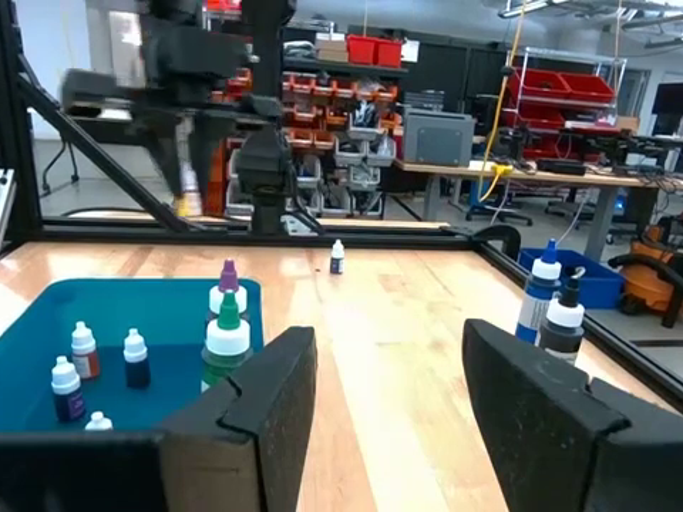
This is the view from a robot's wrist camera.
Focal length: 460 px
Left of the end effector or right of it, where's the green cap at <228, 315>? left
Distance-wise, which is closer to the fingertips: the purple cap at <228, 270> or the bottle at <64, 377>? purple cap
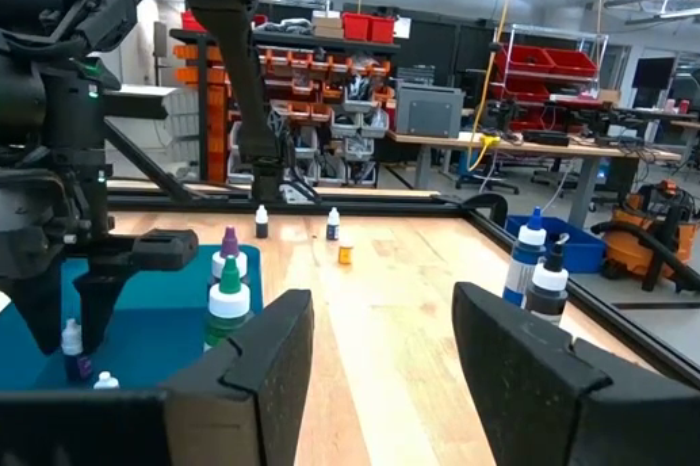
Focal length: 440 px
Left of the end effector or right of it, where's the black cap at <554, 256>? right
Distance-wise, which is closer to the fingertips: the bottle at <527, 251> or the purple cap at <229, 237>? purple cap
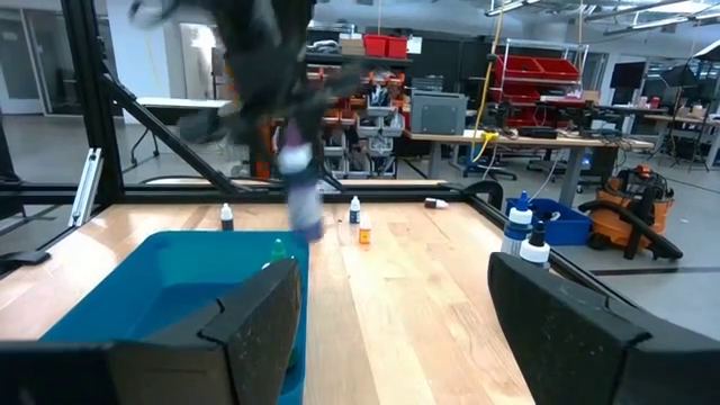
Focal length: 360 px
Left of the end effector or right of it, where's the blue tray at <186, 266>? left
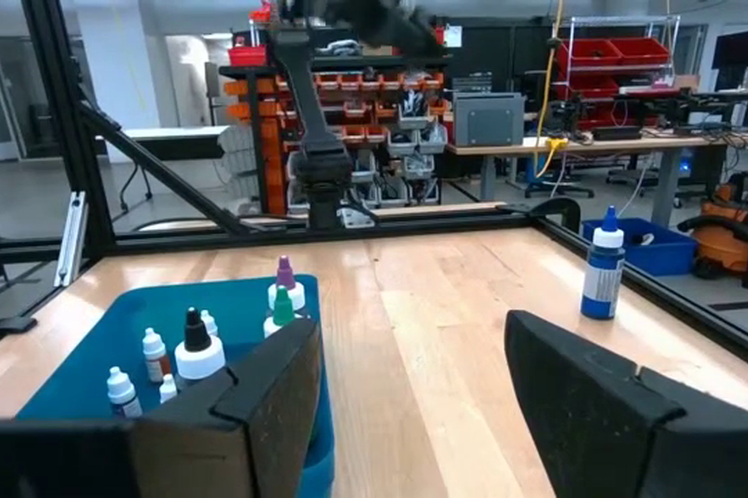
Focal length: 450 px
Left of the end effector or right of it, where's the green cap at <284, 305>? left
